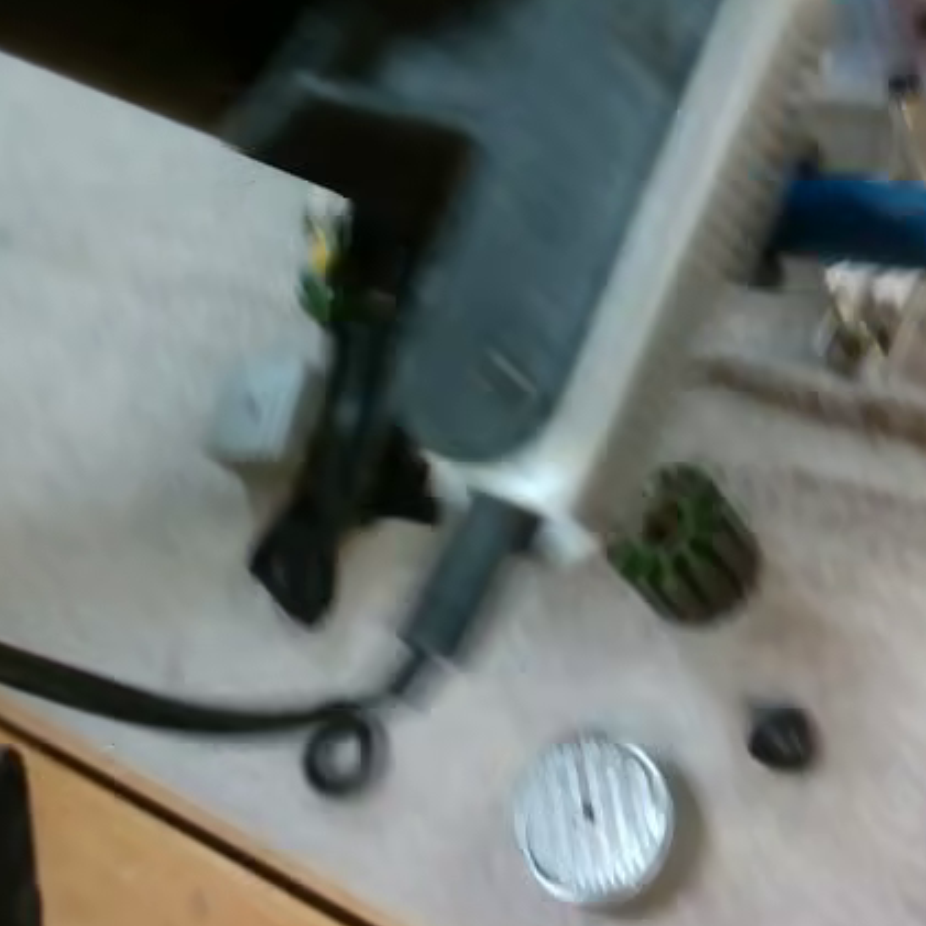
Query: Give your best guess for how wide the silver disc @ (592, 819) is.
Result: To grasp the silver disc @ (592, 819), the gripper must open about 1.9 inches.
